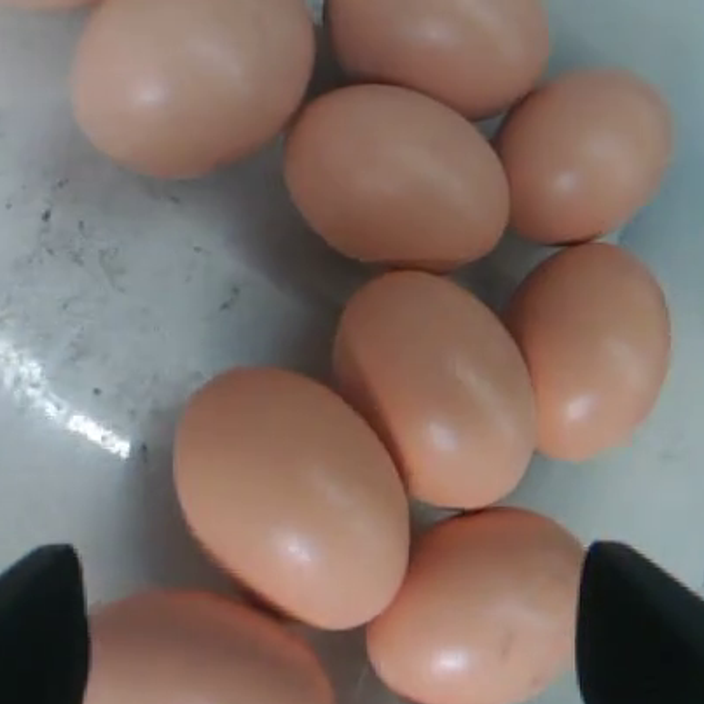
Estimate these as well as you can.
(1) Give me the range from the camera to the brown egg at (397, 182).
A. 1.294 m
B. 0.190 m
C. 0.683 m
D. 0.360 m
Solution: B
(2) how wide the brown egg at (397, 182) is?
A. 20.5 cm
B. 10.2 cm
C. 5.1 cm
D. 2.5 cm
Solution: C
